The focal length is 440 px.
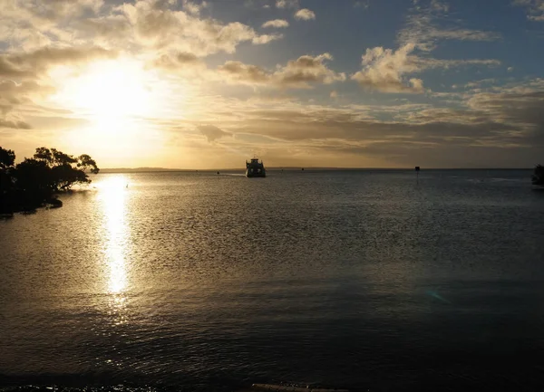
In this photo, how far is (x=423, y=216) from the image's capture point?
6619cm

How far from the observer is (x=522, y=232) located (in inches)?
1945

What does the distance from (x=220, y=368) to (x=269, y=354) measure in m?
2.03

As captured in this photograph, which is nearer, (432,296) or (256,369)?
(256,369)

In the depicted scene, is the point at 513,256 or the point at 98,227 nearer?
the point at 513,256

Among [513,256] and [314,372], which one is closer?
[314,372]

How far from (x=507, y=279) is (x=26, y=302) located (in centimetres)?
2791

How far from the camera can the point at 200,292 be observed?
25297 millimetres

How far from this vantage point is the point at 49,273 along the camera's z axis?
3031cm

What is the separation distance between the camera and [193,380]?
47.5ft

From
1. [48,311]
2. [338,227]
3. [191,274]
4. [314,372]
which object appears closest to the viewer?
[314,372]

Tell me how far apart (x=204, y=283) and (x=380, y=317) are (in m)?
11.5

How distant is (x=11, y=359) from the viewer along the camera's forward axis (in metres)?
15.8

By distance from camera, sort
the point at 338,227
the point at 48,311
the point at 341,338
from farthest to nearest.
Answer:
the point at 338,227
the point at 48,311
the point at 341,338

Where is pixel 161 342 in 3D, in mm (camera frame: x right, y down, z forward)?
(-4399, 5866, 17672)

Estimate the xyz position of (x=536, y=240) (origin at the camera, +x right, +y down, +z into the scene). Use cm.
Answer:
(2591, 435, 4338)

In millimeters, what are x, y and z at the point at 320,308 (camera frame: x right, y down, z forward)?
(2417, 5601, 22047)

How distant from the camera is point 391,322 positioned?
780 inches

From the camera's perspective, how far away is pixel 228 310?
21.9 meters

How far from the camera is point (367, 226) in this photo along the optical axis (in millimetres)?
54656

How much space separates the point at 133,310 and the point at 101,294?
406 cm

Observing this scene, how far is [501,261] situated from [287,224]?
28645 mm

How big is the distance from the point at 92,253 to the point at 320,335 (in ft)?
90.3
